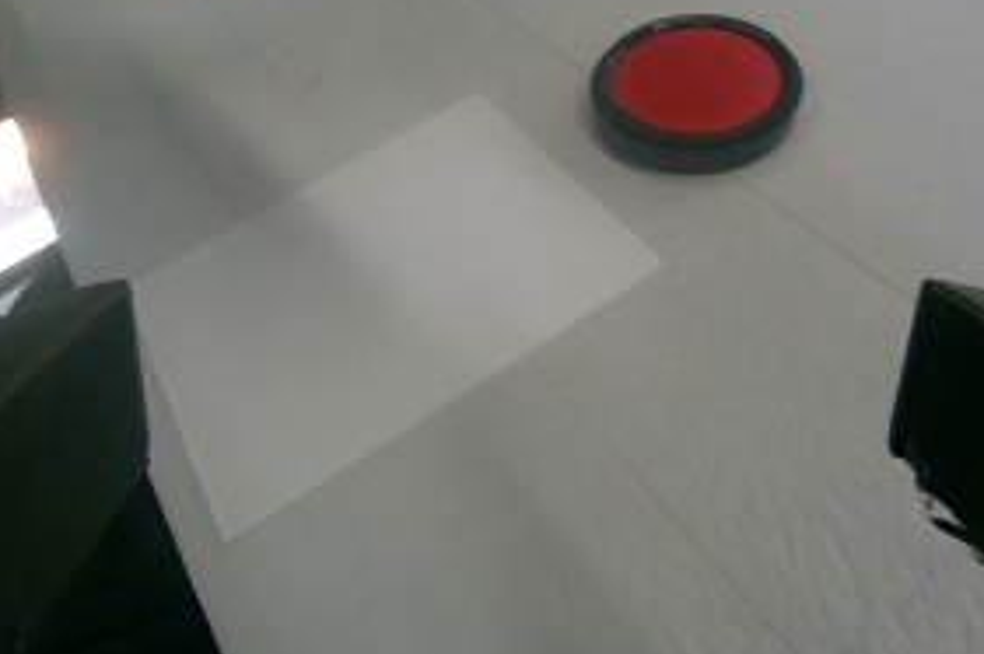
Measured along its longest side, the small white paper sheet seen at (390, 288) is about 15cm.
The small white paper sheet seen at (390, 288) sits 24cm from the camera.
